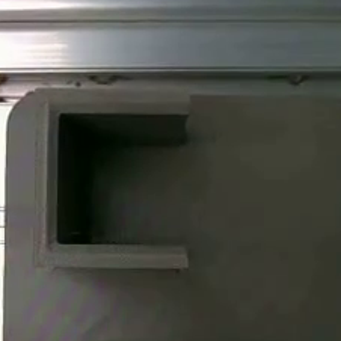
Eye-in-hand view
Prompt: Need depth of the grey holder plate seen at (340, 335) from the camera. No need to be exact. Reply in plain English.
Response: About 16 cm from the camera.

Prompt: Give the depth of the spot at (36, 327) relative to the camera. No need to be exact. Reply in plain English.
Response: Maybe 16 cm.

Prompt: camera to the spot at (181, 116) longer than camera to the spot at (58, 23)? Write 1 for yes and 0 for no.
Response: 0

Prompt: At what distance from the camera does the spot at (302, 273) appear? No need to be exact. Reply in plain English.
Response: It's roughly 17 cm from the lens.

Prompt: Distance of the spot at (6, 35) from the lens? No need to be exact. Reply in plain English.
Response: 18 cm from the camera.

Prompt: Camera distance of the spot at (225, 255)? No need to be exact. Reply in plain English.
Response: 17 cm from the camera.

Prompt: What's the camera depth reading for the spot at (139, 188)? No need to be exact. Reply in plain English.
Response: That's 17 cm.

